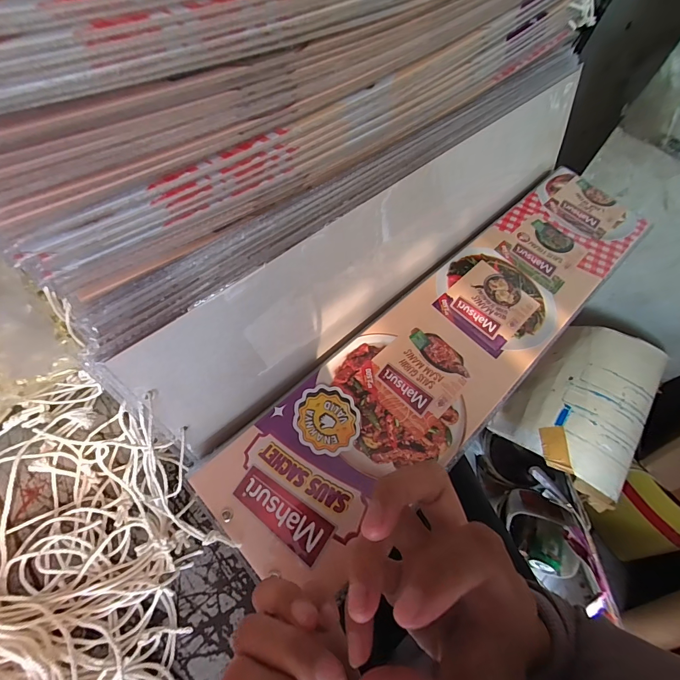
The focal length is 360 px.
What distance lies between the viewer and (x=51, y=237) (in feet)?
0.586

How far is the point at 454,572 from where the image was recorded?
4.59 inches

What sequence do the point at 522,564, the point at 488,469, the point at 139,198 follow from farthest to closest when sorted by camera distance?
the point at 488,469, the point at 522,564, the point at 139,198

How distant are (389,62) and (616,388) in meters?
0.787

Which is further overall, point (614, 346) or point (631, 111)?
point (614, 346)

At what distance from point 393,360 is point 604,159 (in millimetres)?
682

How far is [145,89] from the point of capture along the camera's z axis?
0.537 feet

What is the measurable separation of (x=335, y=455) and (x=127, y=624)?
17.6cm

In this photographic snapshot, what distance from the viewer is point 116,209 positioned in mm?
192

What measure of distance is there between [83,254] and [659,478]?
1037mm

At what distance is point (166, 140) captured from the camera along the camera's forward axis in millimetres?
187

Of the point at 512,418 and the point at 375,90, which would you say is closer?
the point at 375,90

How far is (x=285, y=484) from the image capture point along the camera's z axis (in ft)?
0.860

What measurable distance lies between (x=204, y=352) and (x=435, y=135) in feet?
0.890

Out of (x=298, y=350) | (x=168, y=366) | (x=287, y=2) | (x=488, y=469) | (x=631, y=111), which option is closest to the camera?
(x=287, y=2)

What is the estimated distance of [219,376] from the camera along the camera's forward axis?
25.4 cm

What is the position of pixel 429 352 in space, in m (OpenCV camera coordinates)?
(0.081, 0.011, 0.325)

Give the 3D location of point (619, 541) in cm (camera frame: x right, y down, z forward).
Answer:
(70.6, 50.9, 90.3)

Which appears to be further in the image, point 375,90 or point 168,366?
point 375,90

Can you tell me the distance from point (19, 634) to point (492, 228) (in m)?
0.518

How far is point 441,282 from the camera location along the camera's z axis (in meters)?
0.362

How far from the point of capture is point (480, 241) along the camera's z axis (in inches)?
15.48

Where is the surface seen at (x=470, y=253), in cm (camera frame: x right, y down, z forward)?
(14.1, -9.4, 38.5)
